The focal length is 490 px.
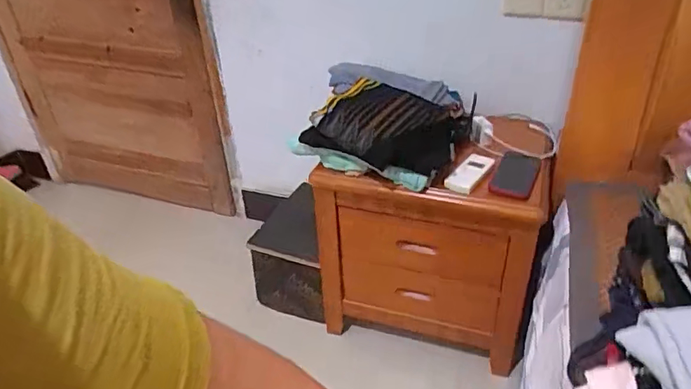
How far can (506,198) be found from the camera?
3.046 feet

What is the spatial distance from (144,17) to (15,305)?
1.595m

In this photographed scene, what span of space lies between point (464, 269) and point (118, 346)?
3.016 feet

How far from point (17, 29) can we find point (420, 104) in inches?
59.79

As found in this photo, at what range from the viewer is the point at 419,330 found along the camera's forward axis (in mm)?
1209

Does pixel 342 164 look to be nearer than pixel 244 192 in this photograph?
Yes

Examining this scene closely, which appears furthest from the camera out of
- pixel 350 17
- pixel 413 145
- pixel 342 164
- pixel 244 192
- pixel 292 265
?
pixel 244 192

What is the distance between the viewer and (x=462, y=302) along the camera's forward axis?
1.108m

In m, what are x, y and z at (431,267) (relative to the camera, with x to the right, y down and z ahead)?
(0.194, 0.162, 1.092)

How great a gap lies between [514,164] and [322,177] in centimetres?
41.8

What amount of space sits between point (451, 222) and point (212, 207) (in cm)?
106.8

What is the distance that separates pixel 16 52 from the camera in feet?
5.794

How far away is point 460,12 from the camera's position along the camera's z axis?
3.715 feet

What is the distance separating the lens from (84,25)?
166.5 cm

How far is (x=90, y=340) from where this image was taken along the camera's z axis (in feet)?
0.688

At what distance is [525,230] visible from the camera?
0.933m

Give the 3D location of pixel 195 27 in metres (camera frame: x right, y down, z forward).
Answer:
(-0.474, -0.534, 1.603)

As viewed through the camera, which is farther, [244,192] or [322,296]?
[244,192]

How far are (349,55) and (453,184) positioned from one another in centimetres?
83.6

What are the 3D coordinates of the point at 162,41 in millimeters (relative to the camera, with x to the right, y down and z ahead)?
(-579, -487, 1605)

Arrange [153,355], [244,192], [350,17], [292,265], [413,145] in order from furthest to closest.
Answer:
[244,192] → [350,17] → [292,265] → [413,145] → [153,355]

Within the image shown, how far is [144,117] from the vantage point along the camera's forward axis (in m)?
1.746

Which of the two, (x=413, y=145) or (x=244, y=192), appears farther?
(x=244, y=192)
